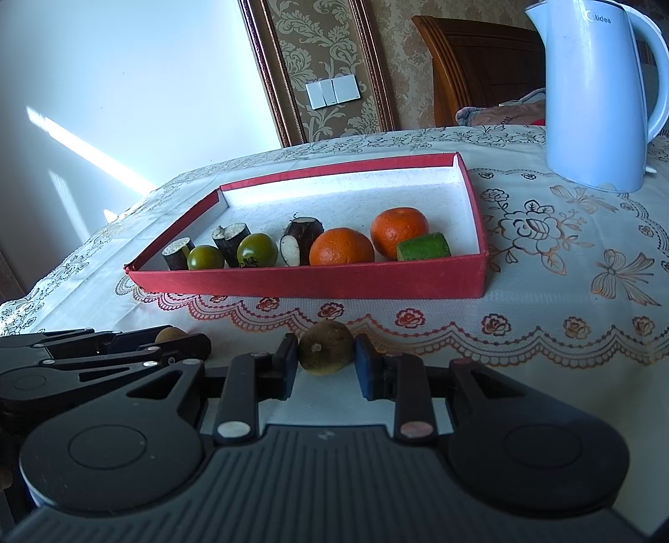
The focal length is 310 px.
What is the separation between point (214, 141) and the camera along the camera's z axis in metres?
0.92

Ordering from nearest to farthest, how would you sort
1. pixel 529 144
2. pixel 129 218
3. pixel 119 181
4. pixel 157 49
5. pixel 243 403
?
pixel 243 403, pixel 529 144, pixel 129 218, pixel 157 49, pixel 119 181

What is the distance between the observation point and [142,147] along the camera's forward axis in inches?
33.18

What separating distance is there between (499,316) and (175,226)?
34.8 cm

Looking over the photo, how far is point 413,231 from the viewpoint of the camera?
0.21 meters

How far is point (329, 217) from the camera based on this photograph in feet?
1.03

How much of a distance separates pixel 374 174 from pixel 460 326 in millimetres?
221

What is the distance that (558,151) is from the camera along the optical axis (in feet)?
0.91

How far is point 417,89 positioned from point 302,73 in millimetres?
483

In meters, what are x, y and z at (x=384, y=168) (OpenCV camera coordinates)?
(0.066, -0.106, 0.332)

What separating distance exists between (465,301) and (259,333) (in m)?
0.14

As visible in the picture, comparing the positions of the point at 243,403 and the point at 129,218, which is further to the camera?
the point at 129,218

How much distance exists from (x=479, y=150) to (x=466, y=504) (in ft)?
1.52

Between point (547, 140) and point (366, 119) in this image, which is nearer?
point (547, 140)

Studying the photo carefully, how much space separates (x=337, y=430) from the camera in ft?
0.19

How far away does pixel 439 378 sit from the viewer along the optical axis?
0.08 meters

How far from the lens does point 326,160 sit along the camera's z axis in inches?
19.68

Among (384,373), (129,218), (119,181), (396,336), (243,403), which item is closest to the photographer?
(243,403)

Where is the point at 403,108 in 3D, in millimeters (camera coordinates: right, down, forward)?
(303, -599, 1065)

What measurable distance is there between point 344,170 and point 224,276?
7.67 inches

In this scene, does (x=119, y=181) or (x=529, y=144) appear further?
(x=119, y=181)

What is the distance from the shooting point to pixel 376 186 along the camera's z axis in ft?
1.13

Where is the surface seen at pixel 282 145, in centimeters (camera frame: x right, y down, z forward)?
(-13.2, -37.5, 93.0)
